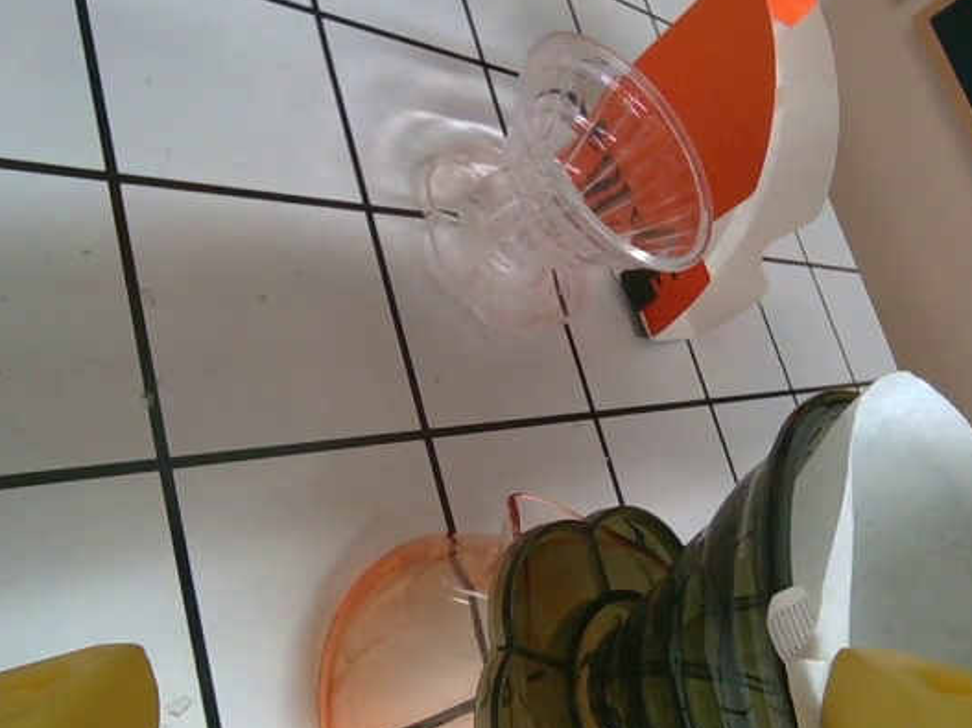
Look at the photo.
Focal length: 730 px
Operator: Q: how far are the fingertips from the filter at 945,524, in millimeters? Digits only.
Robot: 110
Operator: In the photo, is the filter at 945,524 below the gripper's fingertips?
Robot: no
